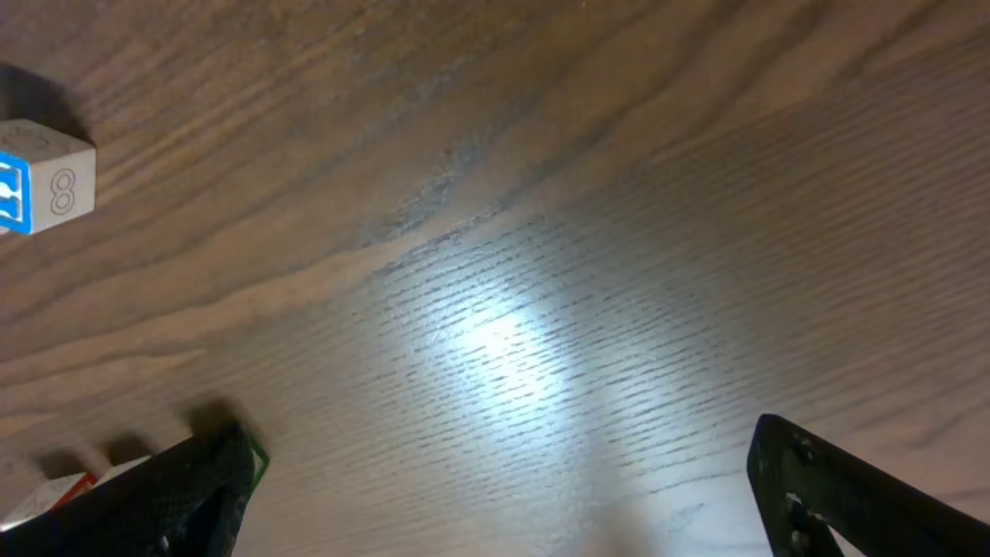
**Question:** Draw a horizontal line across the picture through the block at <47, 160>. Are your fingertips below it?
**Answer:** Yes.

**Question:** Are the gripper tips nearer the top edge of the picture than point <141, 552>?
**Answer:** Yes.

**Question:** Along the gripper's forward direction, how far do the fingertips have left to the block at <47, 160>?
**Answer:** 4.3 inches.

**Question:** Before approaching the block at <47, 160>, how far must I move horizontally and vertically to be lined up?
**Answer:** Left: 6.4 inches; up: 1.4 inches.

